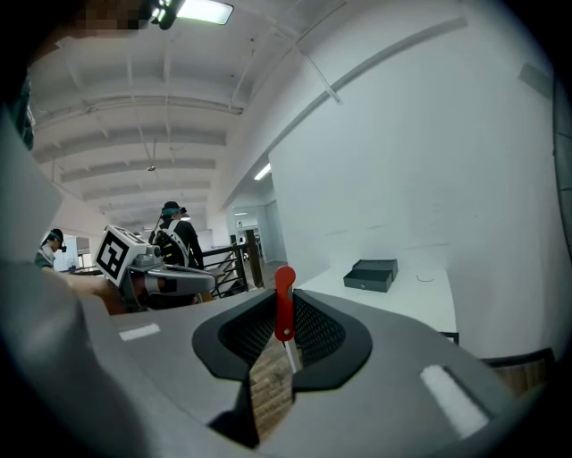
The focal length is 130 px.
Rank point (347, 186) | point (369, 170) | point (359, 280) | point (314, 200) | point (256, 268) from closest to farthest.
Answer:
point (359, 280)
point (369, 170)
point (347, 186)
point (314, 200)
point (256, 268)

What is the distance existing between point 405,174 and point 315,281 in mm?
845

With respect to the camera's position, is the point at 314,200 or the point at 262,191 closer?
the point at 314,200

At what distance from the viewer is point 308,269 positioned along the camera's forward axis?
1.238 meters

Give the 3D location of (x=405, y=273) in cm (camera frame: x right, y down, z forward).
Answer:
(65.9, 26.9, 57.9)

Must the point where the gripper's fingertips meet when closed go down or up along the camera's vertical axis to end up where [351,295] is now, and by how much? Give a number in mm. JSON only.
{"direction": "down", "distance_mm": 292}

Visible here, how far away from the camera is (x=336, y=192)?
923mm

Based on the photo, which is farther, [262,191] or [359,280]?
[262,191]

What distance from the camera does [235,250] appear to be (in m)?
2.387

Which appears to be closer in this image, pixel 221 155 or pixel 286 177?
pixel 286 177

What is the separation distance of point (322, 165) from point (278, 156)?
2.057 feet

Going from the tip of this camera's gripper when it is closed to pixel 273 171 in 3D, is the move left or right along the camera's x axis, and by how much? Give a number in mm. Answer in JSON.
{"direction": "left", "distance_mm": 138}

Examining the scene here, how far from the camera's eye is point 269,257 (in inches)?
189.52

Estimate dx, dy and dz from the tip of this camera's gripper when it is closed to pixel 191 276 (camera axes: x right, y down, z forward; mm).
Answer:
(-137, 26, 66)

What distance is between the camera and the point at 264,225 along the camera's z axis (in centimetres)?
489.6

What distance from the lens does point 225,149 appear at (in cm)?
283.6

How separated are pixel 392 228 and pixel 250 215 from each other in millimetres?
4674

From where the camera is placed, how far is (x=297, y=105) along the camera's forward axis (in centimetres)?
99.2

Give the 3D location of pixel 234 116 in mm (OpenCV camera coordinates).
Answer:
(-1045, -2181, 2183)

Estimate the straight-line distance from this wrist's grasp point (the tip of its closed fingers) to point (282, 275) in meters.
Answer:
0.011

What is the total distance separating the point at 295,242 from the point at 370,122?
1.167 meters

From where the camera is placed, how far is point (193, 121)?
2001mm

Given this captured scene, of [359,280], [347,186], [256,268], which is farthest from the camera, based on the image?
[256,268]

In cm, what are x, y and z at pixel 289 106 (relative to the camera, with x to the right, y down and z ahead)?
(2.6, -116.2, 107.4)

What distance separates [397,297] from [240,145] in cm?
265.1

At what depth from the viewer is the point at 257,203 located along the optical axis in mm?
4757

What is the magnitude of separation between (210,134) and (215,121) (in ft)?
1.512
